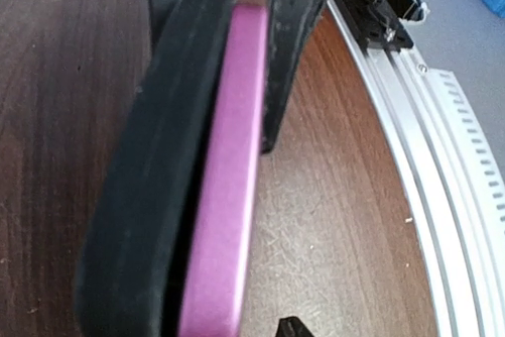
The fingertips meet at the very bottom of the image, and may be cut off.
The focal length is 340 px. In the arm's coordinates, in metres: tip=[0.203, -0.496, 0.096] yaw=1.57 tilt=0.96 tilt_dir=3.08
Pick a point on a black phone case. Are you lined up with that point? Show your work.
Black phone case: pixel (129, 272)
Spot straight below the gripper: (212, 333)
Gap right in the picture ≈ -0.015 m
Gap up in the picture ≈ 0.006 m
Picture right, in the arm's axes = (cos(yaw), sin(yaw)) = (cos(1.57), sin(1.57)) = (0.001, 1.000)
Picture up, in the arm's axes = (-sin(yaw), cos(yaw)) = (-1.000, 0.001)
Move = gap right × picture right + gap up × picture up = -0.015 × (0.001, 1.000) + 0.006 × (-1.000, 0.001) = (-0.006, -0.015) m
New position = tip + move = (0.203, -0.496) + (-0.006, -0.015) = (0.197, -0.511) m
Length of the move = √((-0.006)² + (-0.015)²) = 0.016 m
Lined up (within 0.02 m)? 0.016 < 0.02, so yes
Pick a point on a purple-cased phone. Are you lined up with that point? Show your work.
Purple-cased phone: pixel (214, 288)
Spot straight below the gripper: (212, 333)
Gap right in the picture ≈ -0.005 m
Gap up in the picture ≈ 0.005 m
Picture right, in the arm's axes = (cos(yaw), sin(yaw)) = (cos(1.57), sin(1.57)) = (0.001, 1.000)
Picture up, in the arm's axes = (-sin(yaw), cos(yaw)) = (-1.000, 0.001)
Move = gap right × picture right + gap up × picture up = -0.005 × (0.001, 1.000) + 0.005 × (-1.000, 0.001) = (-0.005, -0.005) m
New position = tip + move = (0.203, -0.496) + (-0.005, -0.005) = (0.198, -0.501) m
Length of the move = √((-0.005)² + (-0.005)²) = 0.007 m
Lined up (within 0.02 m)? 0.007 < 0.02, so yes
